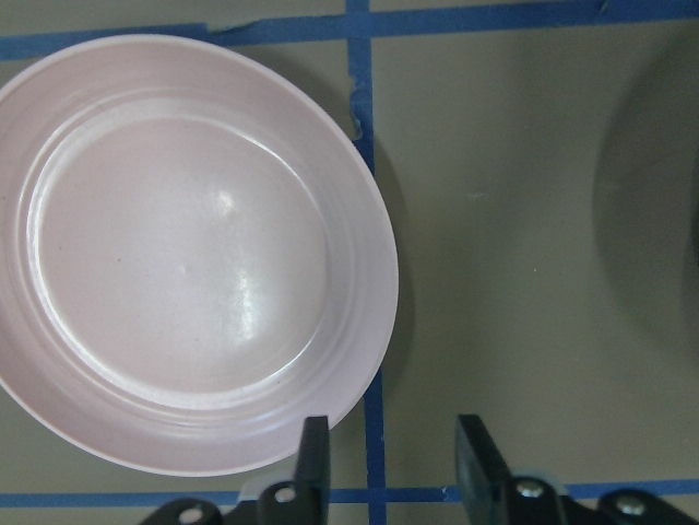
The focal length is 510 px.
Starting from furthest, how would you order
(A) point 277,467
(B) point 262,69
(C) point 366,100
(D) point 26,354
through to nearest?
(A) point 277,467 → (D) point 26,354 → (C) point 366,100 → (B) point 262,69

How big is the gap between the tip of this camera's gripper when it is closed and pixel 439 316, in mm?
100

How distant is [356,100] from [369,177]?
0.119ft

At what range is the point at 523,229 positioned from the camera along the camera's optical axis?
0.235 m

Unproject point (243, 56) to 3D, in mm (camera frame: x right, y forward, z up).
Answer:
(-47, 219, 90)

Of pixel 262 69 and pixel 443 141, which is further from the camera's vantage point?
pixel 443 141

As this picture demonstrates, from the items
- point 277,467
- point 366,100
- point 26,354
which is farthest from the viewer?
point 277,467

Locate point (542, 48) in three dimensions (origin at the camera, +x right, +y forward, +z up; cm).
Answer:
(8.0, 21.3, 9.1)

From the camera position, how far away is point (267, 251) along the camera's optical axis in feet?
0.793

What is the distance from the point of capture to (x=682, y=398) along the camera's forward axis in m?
0.258

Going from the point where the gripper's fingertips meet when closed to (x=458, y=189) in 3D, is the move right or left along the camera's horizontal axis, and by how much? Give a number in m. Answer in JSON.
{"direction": "right", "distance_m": 0.036}

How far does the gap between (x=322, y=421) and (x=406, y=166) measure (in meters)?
0.125

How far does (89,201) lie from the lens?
238mm

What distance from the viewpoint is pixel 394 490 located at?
28.1 cm

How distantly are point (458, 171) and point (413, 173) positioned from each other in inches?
0.79

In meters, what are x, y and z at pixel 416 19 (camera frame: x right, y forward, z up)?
(0.027, 0.211, 0.102)

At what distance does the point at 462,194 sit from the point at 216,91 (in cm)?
11.8

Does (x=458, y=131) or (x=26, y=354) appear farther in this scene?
(x=26, y=354)

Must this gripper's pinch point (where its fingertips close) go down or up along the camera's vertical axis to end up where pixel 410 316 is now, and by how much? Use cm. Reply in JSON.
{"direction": "up", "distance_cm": 3.2}

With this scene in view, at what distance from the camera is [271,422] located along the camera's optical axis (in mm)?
261

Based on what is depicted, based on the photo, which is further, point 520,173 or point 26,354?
point 26,354

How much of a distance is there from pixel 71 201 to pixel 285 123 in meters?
0.109

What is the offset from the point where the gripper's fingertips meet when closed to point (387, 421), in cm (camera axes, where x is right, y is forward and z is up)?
(0.6, 10.8, -2.6)

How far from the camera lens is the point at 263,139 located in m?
0.227

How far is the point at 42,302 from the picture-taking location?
0.832 feet

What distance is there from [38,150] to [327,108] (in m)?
0.134

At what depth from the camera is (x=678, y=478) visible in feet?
0.893
